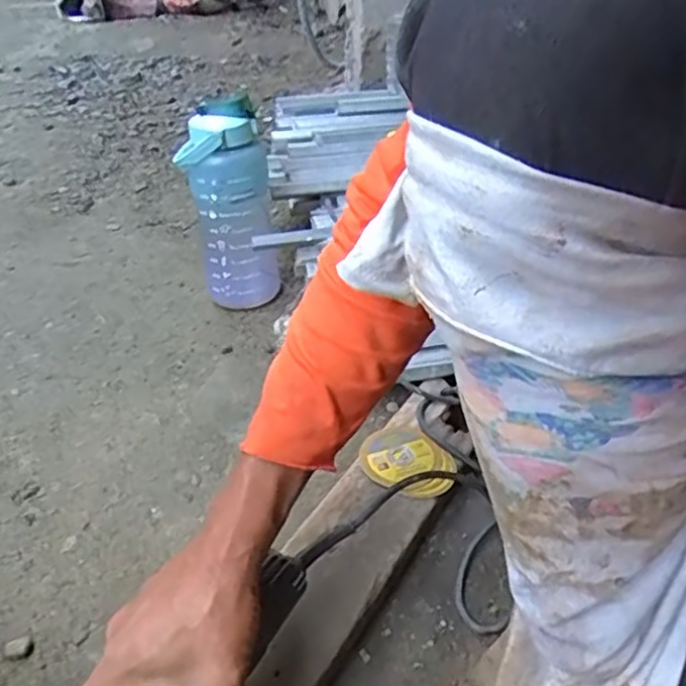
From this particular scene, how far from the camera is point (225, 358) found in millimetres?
878

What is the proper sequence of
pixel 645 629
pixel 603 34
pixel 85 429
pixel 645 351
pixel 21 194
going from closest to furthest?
pixel 603 34 → pixel 645 351 → pixel 645 629 → pixel 85 429 → pixel 21 194

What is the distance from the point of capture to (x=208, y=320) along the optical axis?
977 mm

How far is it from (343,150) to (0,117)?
1.236m

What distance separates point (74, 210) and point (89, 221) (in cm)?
6.3

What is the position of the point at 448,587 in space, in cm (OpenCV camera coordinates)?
(9.8, 22.8, 60.9)

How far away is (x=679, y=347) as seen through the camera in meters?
0.218

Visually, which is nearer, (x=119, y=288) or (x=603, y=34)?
(x=603, y=34)

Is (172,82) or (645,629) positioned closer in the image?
(645,629)

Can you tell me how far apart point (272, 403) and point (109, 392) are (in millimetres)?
498

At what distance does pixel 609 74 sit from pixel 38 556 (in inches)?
26.36

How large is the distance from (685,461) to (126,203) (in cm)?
124.7

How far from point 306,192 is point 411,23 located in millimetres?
810

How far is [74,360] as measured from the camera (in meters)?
0.903

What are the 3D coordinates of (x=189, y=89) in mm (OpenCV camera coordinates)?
(-454, -749, 1931)

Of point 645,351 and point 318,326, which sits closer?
point 645,351

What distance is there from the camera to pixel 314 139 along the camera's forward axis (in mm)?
1080

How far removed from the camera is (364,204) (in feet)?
1.370

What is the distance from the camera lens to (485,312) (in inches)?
8.58

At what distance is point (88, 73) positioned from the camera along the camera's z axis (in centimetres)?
206.3

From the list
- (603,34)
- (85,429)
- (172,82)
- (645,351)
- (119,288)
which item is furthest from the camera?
(172,82)

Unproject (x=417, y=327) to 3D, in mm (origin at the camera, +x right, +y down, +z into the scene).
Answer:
(49, -10, 434)

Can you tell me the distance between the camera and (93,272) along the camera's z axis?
1.105 meters
